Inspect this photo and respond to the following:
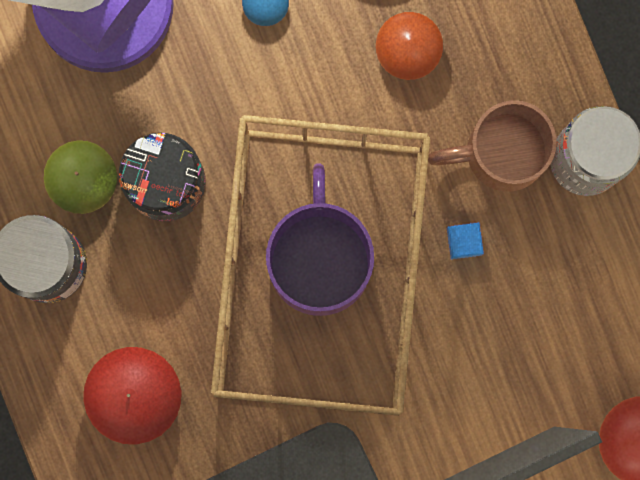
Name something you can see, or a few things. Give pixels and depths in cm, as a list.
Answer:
- cube (465, 241): 211.1 cm

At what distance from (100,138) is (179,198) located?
0.136 m

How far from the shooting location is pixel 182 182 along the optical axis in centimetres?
204.2

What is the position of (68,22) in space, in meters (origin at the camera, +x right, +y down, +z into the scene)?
(-0.195, -0.168, 1.958)

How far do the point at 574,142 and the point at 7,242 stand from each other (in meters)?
0.458

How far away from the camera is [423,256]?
213.7 cm

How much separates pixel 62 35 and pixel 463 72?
0.340 m

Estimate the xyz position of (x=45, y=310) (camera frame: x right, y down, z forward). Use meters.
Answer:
(-0.232, 0.059, 2.134)

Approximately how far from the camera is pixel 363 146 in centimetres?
213.3

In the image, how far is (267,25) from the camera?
212.8cm

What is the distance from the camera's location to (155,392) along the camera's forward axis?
6.758 ft

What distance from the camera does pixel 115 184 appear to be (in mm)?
2108

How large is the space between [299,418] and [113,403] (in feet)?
0.551

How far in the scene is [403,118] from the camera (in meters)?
2.144

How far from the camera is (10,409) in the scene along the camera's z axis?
212.9 cm
